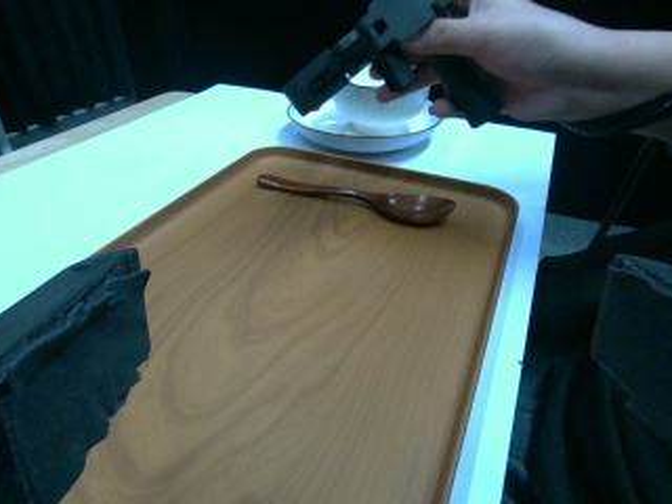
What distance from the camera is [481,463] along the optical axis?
0.211 metres

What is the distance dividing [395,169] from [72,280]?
39.3 cm

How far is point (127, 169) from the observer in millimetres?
465

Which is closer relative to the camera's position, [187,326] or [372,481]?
[372,481]

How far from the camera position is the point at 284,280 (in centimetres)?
31.6

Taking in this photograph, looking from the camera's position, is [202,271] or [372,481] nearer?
[372,481]

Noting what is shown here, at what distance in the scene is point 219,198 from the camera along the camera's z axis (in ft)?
1.345

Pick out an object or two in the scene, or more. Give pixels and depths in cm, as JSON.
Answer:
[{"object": "spoon", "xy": [366, 198], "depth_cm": 40.0}]

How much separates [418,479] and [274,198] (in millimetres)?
274

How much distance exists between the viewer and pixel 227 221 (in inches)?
14.91

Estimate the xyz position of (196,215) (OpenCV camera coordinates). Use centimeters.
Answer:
(-11.9, -3.1, 38.6)

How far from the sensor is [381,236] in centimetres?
36.5

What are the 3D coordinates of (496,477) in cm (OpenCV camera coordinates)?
(7.2, 10.2, 20.5)

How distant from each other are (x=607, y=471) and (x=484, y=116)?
234 mm

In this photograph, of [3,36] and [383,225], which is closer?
[383,225]

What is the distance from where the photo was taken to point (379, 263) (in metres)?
0.335

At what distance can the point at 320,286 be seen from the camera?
1.020 feet

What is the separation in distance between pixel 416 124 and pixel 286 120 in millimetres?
175
